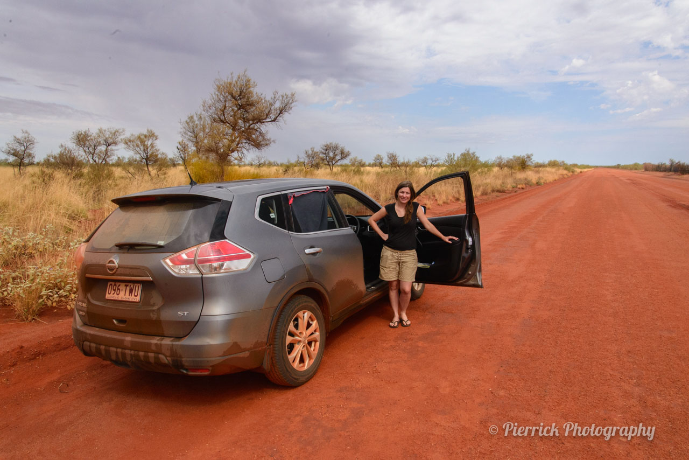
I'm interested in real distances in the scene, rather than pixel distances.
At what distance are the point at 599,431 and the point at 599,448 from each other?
0.22m

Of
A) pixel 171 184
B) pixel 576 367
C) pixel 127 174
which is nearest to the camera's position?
pixel 576 367

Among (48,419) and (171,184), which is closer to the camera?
(48,419)

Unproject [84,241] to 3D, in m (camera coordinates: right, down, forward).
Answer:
(-2.23, 0.10, 3.56)

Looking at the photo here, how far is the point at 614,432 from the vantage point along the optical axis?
2.79m

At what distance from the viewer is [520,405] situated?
122 inches

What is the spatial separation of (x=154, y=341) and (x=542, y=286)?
5.39m

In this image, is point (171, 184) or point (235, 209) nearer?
point (235, 209)

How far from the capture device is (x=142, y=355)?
293 centimetres

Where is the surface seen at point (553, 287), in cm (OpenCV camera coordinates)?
(305, 85, 607)

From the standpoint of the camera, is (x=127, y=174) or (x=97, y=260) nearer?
(x=97, y=260)

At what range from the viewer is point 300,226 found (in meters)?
3.71

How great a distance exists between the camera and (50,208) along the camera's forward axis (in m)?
8.66

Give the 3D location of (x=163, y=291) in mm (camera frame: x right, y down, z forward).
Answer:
(-1251, 423, 2871)

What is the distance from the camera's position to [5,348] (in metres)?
4.24

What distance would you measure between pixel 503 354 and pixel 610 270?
4.07 meters

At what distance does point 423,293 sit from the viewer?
622 cm

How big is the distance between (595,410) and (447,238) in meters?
2.25

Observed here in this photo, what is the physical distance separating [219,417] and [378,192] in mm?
16122

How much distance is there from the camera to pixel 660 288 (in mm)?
5777

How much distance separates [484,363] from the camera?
3.83 metres

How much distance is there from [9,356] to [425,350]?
13.6 feet

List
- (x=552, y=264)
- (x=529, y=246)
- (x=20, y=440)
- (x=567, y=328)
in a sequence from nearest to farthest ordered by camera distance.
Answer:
1. (x=20, y=440)
2. (x=567, y=328)
3. (x=552, y=264)
4. (x=529, y=246)
